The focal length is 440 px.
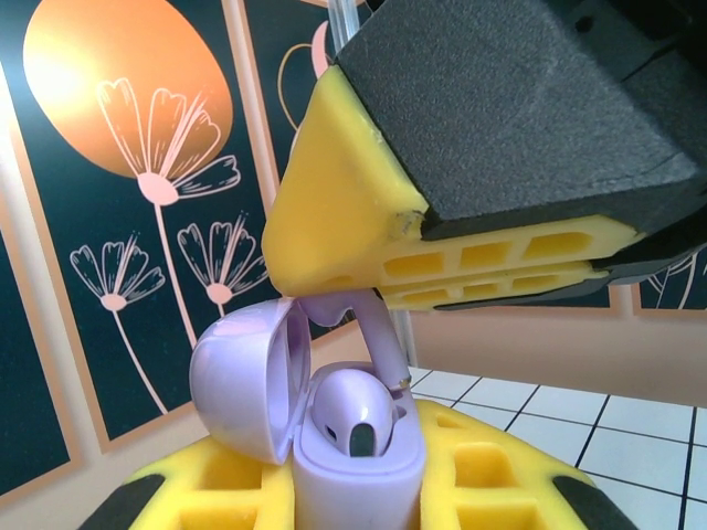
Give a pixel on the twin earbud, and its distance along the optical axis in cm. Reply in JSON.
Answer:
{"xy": [351, 411], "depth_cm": 6.5}

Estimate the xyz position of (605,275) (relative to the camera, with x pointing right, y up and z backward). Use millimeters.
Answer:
(53, -2, -91)

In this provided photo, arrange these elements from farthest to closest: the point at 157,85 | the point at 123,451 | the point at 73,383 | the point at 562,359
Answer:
the point at 562,359
the point at 157,85
the point at 123,451
the point at 73,383

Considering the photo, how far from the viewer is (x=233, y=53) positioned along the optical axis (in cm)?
68.7

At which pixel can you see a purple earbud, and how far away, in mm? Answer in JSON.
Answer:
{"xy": [379, 340], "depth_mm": 85}

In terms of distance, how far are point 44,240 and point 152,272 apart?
0.13 metres

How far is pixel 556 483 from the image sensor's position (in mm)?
61

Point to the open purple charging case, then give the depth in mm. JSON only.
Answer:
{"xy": [331, 469], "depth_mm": 59}

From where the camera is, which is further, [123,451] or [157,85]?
[157,85]

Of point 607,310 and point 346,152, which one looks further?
point 607,310

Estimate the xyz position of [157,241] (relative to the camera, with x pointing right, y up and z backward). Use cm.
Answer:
(-26.2, 3.5, -58.7)

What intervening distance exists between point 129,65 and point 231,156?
0.18m

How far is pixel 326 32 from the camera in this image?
0.85 metres

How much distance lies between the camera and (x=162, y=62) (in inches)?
23.64

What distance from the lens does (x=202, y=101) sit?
64.4 cm

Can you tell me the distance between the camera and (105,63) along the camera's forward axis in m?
0.55

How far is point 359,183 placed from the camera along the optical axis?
0.07 meters

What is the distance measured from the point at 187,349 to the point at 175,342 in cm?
2.1

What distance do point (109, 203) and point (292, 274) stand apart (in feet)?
1.81

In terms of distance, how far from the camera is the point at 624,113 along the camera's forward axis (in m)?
0.06
